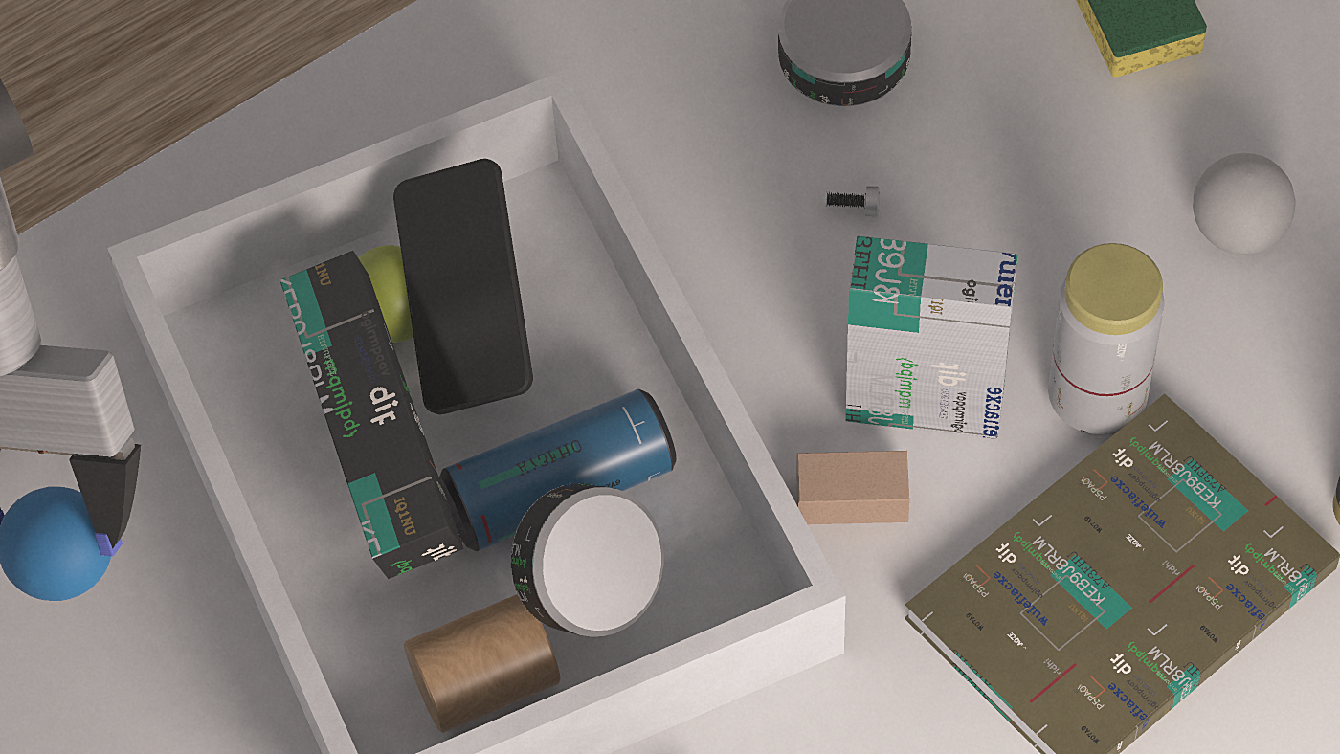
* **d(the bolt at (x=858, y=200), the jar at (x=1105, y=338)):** 0.2 m
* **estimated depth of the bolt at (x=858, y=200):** 2.2 m
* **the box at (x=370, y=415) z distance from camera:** 2.0 m
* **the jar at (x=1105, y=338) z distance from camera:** 2.0 m
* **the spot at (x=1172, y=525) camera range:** 2.0 m
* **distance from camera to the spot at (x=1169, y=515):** 2.0 m
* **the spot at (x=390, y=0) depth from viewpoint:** 3.1 m
